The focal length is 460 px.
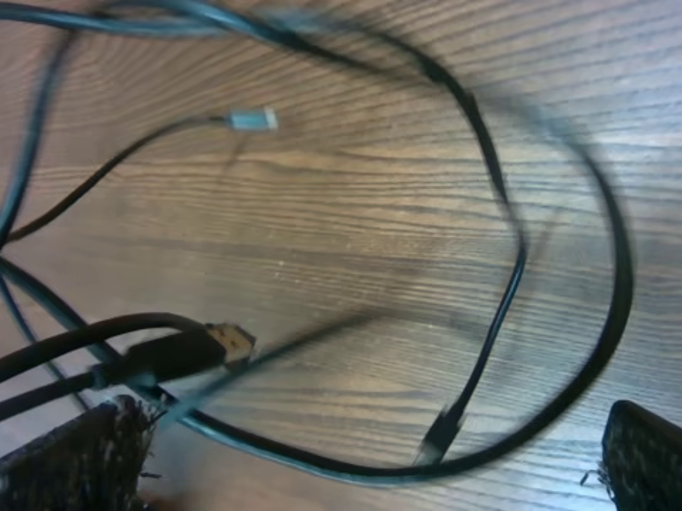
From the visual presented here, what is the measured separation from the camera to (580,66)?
0.753 ft

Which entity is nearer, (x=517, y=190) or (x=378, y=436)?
(x=517, y=190)

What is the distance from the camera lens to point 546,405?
0.264 meters

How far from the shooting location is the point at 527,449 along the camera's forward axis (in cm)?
27.4

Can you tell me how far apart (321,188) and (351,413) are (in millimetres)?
169

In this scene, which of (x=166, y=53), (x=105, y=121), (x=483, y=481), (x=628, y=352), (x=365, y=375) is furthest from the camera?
(x=105, y=121)

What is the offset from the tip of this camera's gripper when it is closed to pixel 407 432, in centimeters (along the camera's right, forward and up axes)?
(3.9, 22.7, -9.0)

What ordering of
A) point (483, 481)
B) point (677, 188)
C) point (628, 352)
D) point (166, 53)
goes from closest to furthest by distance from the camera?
1. point (677, 188)
2. point (628, 352)
3. point (483, 481)
4. point (166, 53)

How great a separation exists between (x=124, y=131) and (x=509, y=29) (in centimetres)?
35.9

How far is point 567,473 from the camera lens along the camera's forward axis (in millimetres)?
262

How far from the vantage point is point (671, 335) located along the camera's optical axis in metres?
0.223

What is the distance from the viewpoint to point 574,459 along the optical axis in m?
0.259

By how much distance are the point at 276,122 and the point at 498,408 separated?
25.2 cm

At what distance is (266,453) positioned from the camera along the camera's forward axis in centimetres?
40.3

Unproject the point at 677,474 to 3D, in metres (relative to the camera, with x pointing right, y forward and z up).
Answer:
(0.053, 0.068, -0.035)

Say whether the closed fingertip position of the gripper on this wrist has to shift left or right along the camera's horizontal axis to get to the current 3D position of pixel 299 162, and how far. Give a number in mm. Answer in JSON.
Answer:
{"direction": "left", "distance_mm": 38}

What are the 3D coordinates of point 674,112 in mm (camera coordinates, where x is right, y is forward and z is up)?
(163, 209, 70)

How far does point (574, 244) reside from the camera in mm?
243

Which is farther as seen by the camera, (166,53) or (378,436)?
(166,53)

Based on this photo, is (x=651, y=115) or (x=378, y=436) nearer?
(x=651, y=115)

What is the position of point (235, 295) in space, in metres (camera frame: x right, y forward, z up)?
(-0.088, 0.398, -0.034)

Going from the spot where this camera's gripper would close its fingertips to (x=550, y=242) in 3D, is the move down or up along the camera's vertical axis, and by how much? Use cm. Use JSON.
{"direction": "up", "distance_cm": 4.2}

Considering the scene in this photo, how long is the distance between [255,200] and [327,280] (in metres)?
0.089

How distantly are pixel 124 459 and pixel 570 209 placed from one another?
235 millimetres

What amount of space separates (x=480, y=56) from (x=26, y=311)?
62.4cm

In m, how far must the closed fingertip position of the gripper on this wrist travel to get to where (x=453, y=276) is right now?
0.202

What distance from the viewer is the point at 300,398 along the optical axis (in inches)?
14.69
